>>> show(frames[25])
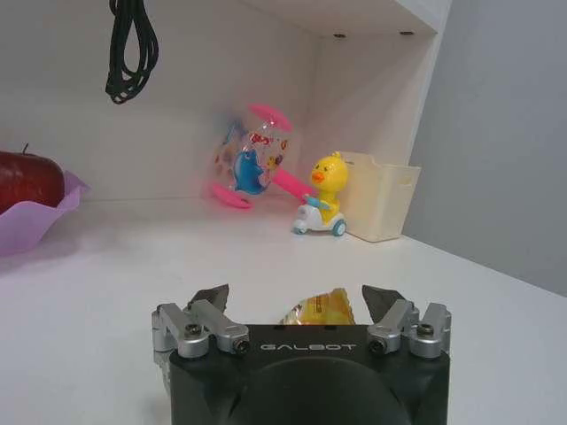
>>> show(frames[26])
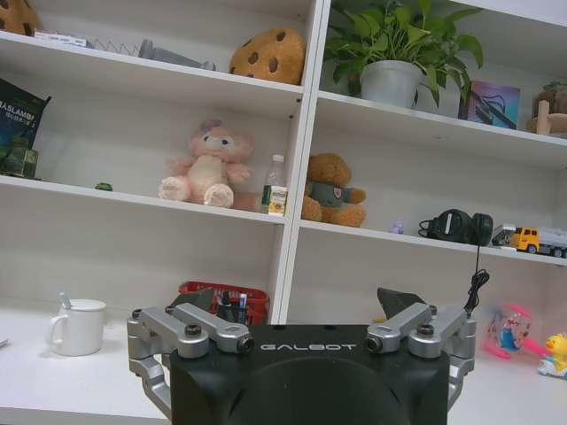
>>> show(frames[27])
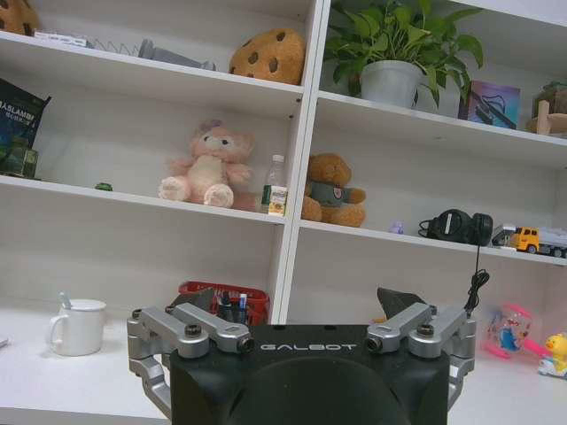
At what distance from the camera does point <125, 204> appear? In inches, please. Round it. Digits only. 41
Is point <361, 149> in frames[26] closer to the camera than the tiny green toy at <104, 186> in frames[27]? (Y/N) N
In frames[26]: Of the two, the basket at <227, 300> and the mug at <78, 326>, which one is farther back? basket
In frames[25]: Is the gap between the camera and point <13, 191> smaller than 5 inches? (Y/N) N
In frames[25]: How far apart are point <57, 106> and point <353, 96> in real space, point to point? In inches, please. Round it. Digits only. 20
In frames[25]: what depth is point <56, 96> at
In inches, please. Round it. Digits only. 18
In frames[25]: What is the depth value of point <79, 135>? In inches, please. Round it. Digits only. 19
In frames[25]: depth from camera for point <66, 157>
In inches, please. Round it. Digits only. 19
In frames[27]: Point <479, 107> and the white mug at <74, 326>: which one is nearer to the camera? white mug at <74, 326>
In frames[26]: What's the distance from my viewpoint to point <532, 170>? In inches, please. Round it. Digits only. 48
